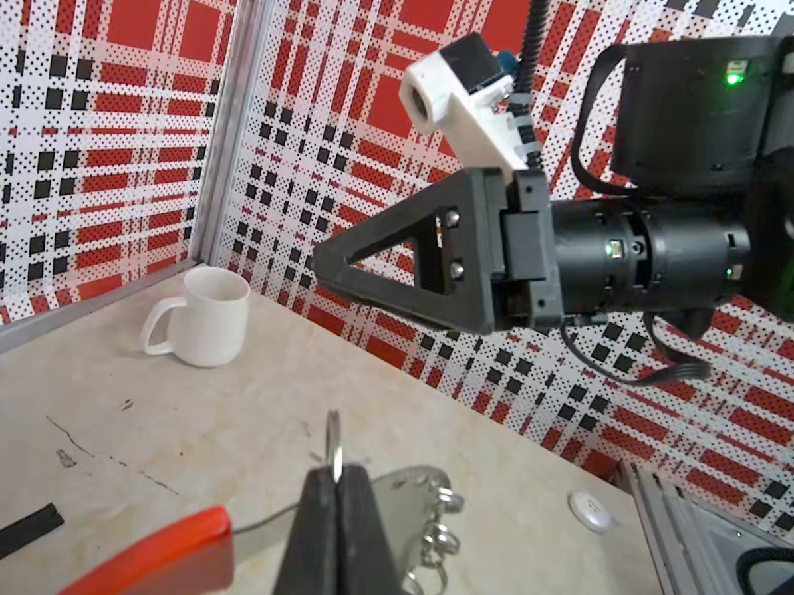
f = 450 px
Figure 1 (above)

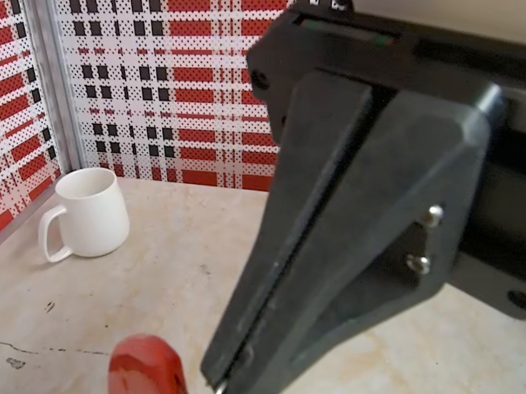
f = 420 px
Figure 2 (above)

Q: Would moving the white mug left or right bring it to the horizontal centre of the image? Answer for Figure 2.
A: right
